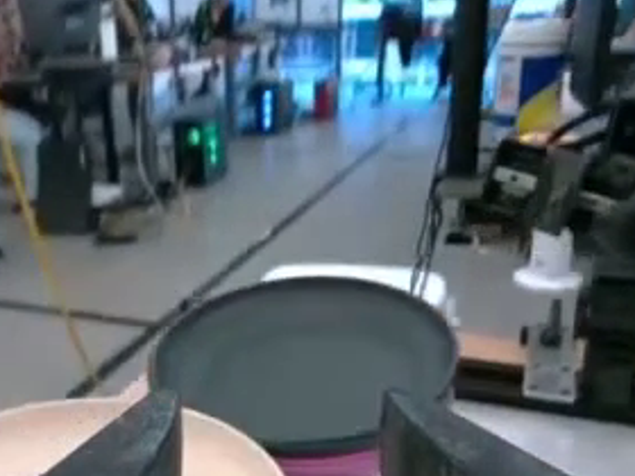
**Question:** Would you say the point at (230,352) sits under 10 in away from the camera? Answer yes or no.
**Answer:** No

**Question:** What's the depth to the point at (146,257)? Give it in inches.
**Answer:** 143.2 in

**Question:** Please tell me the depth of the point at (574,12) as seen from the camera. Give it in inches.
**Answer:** 47.6 in

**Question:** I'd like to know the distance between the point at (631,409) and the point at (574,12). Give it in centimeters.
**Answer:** 68.5 cm

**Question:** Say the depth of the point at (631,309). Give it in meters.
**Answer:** 0.741 m

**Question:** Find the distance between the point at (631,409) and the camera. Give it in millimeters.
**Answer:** 759 mm

